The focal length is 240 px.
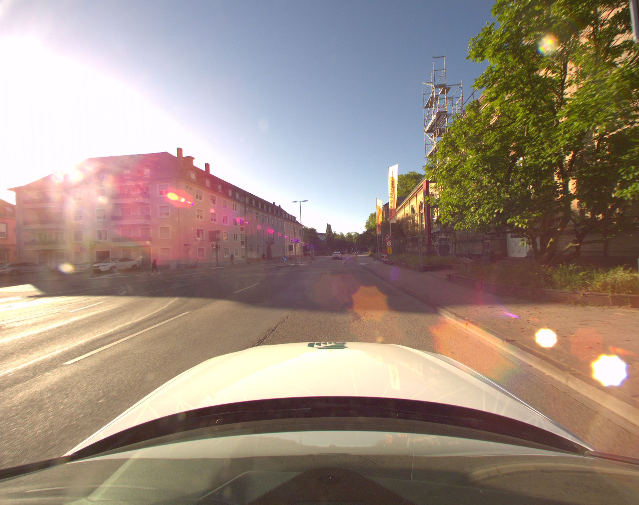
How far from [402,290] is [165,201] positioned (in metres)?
32.1

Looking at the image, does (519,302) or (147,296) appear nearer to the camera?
(519,302)

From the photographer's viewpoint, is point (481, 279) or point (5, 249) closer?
point (481, 279)

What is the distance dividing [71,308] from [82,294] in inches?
175

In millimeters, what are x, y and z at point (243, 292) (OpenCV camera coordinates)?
(-3169, 1601, 9437)

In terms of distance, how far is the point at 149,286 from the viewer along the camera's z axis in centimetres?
1241

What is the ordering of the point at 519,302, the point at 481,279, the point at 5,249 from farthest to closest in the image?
1. the point at 5,249
2. the point at 481,279
3. the point at 519,302

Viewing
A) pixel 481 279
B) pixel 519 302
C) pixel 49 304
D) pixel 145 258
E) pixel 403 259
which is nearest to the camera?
pixel 519 302

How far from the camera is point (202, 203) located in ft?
112

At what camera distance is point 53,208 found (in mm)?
30709

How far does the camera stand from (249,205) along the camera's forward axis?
47406 mm

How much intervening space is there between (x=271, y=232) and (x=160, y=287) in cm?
4718

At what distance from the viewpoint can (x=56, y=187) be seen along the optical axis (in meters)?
31.3

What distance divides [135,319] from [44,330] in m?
1.58

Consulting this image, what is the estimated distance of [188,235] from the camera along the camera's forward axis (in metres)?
31.1

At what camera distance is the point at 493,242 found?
44.8ft

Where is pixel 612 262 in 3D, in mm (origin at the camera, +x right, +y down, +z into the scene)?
(9153, 354, 7596)

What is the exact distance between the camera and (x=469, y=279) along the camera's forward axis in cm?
857

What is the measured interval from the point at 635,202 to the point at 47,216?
2016 inches

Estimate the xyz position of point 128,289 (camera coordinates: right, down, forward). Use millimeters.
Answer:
(-9670, 1874, 11848)

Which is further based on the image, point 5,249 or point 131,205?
point 5,249

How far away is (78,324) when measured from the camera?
5.48m

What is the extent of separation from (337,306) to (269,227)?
175ft
